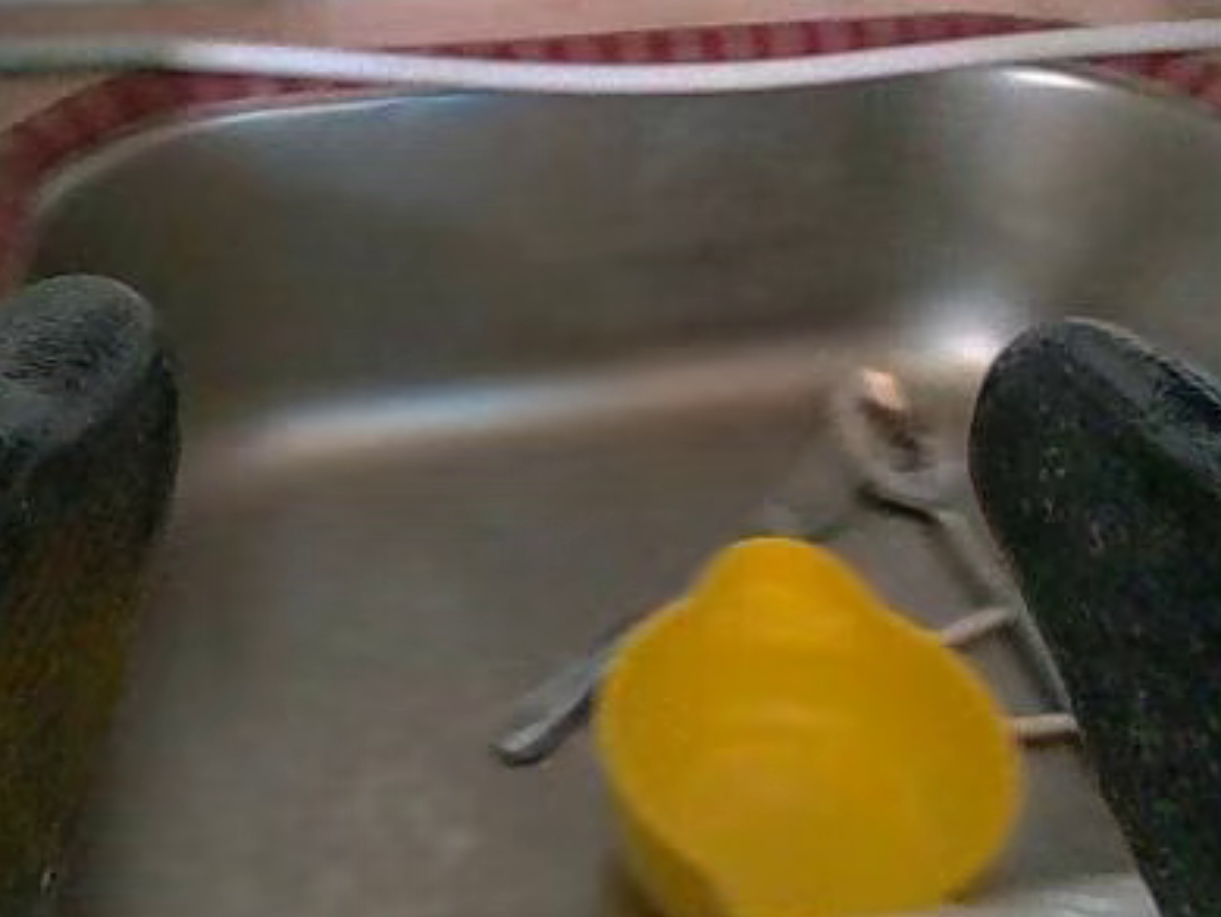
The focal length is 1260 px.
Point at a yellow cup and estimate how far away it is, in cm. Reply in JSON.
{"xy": [803, 777], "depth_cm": 33.9}
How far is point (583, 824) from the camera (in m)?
0.363
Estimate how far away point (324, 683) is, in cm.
39.7
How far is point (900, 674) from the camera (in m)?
0.351
